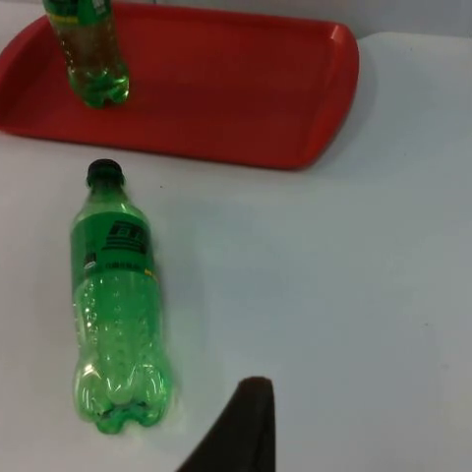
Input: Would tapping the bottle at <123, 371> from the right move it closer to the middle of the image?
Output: No
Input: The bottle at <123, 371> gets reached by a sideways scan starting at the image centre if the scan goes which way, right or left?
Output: Left
